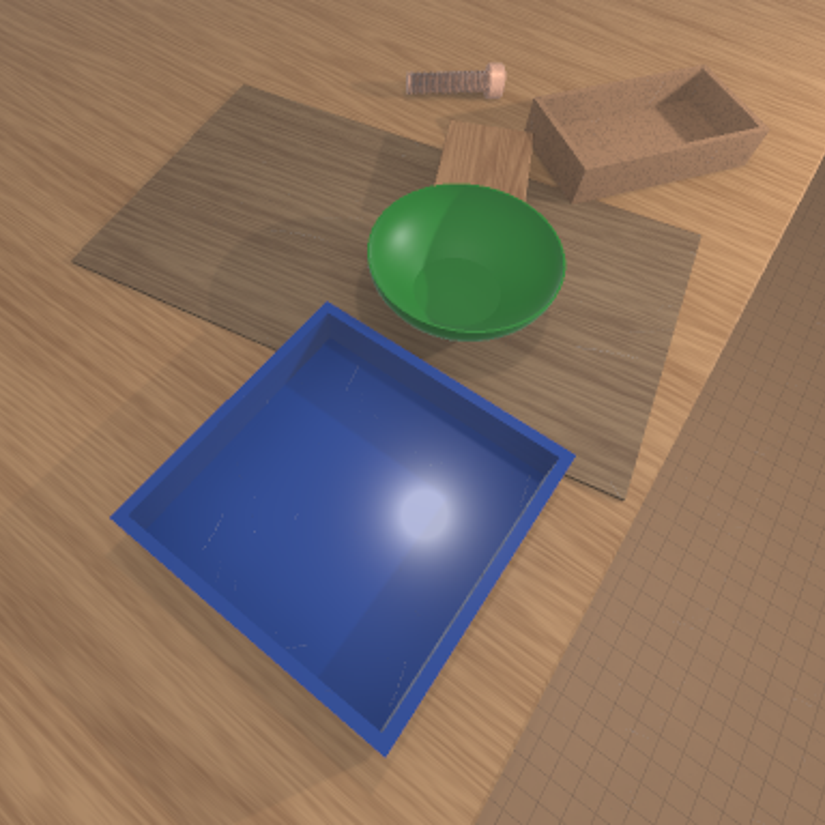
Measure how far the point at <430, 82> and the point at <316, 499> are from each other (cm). 35 cm
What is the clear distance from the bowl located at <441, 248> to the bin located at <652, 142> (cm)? 6 cm
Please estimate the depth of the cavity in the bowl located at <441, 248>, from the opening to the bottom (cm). 3 cm
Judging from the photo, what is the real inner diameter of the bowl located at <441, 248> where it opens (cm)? 11 cm
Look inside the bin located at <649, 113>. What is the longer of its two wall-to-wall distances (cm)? 14 cm
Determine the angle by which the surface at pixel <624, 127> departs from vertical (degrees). 90°
